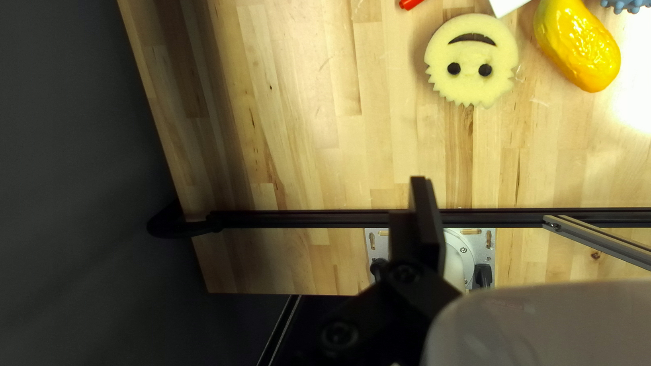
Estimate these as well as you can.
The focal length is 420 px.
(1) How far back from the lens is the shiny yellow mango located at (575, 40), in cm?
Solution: 43.6 centimeters.
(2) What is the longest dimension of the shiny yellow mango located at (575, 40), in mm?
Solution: 113 millimeters.
